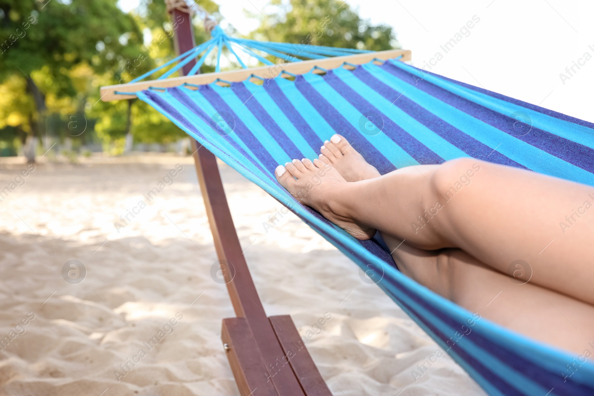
- Seen from the camera, which is farther off, the spot at (x=210, y=182) or the spot at (x=477, y=177)?
- The spot at (x=210, y=182).
- What's the distance from my viewpoint to the wooden spreader bar at (x=245, y=74)?
- 1.43 m.
- So how far away from us is the spot at (x=258, y=90) in this picture?
- 1.42 m.
- Along the viewing direction, how far away is the spot at (x=519, y=108)?
- 1.26 m.
